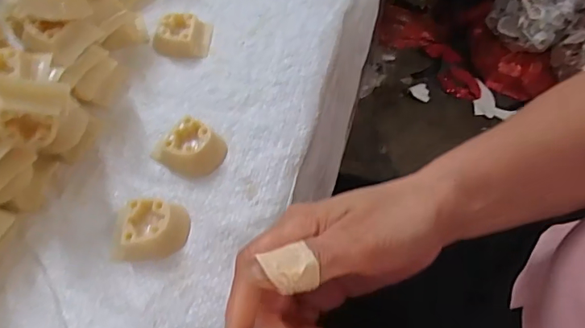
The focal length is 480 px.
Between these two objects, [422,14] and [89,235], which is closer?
[89,235]

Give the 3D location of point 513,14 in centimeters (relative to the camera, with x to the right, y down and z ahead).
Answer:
(52.8, -35.8, 113.7)

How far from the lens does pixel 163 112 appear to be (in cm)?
34.9

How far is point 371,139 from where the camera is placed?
1.194m

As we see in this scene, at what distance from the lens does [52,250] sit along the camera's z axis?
29.2 cm

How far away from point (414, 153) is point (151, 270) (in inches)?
38.18

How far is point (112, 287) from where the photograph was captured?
0.279 m

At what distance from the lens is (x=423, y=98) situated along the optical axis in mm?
1242

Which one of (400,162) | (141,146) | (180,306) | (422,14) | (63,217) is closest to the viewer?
(180,306)

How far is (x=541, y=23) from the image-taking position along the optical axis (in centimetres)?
113.7

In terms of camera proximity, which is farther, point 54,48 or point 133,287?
point 54,48

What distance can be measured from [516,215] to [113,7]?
0.320 metres

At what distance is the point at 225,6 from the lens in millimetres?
406

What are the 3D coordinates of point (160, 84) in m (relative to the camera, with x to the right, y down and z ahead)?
(-0.100, -0.061, 0.363)

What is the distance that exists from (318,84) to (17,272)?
0.234 meters

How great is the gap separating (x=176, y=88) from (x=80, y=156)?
3.33 inches

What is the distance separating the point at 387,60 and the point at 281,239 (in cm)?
119.1

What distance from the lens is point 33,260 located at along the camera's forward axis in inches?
11.46

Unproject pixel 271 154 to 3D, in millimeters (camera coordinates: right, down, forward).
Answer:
(-15, -6, 327)

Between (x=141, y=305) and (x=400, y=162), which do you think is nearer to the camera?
(x=141, y=305)

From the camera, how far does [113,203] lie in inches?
12.24

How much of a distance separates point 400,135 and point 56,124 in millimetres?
1017

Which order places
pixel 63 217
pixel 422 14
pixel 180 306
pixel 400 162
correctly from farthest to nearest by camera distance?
pixel 422 14 > pixel 400 162 > pixel 63 217 > pixel 180 306
